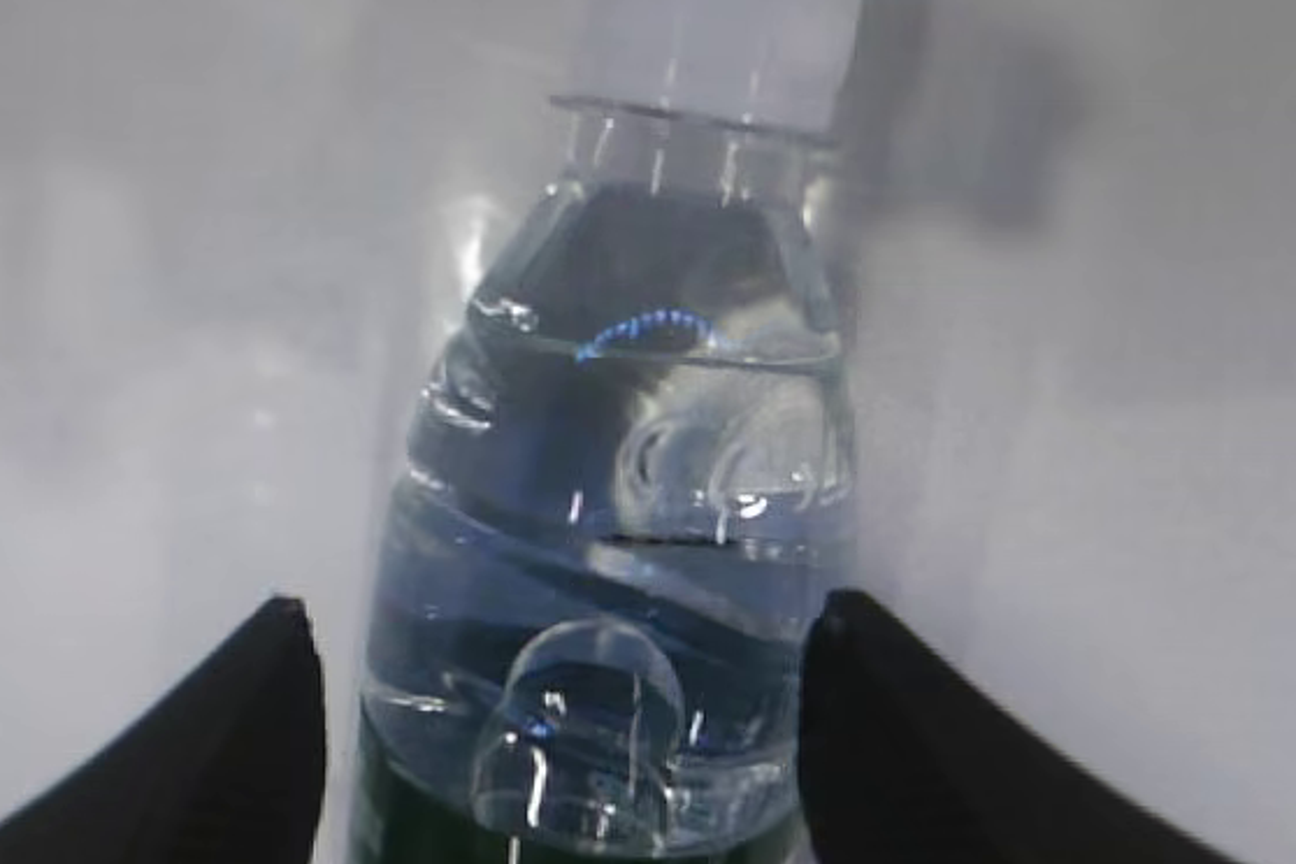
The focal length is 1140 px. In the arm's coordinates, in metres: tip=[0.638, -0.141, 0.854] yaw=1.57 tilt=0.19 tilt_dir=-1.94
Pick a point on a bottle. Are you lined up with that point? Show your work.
Bottle: pixel (618, 502)
Where the gripper would land: (552, 624)
Offset right in the picture ≈ 0.006 m
Offset up in the picture ≈ 0.011 m
Picture right, in the arm's axes = (cos(yaw), sin(yaw)) = (cos(1.57), sin(1.57)) = (0.001, 1.000)
Picture up, in the arm's axes = (-sin(yaw), cos(yaw)) = (-1.000, 0.001)
Move = offset right * picture right + offset up * picture up = 0.006 * (0.001, 1.000) + 0.011 * (-1.000, 0.001) = (-0.011, 0.006) m
New position = tip + move = (0.638, -0.141) + (-0.011, 0.006) = (0.627, -0.135) m
Distance to move = sqrt((-0.011)^2 + 0.006^2) = 0.013 m
Lined up (within 0.02 m)? 0.013 < 0.02, so yes
